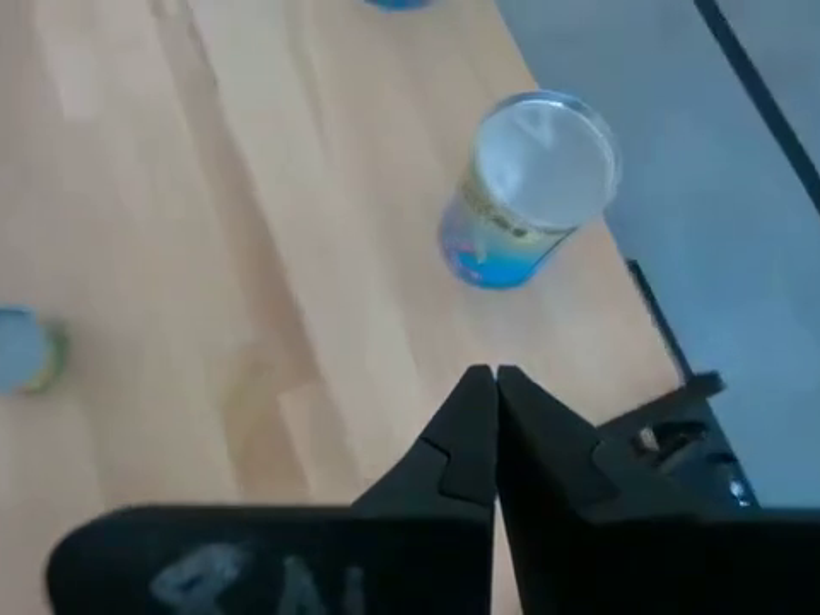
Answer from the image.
**Question:** Teleop here, how wide is the can at x=544, y=169 so I can set the jaws? In centimeters, please. Tell me briefly.
**Answer:** Around 6.0 centimetres, I'd say.

**Question:** Depth reading at the can at x=544, y=169? In centimeters, please. Tell me briefly.
**Answer:** Estimated at 25.4 centimetres.

**Question:** Need the can at x=544, y=169's length. In centimeters, please. Tell me briefly.
**Answer:** It measures roughly 11.3 centimetres.

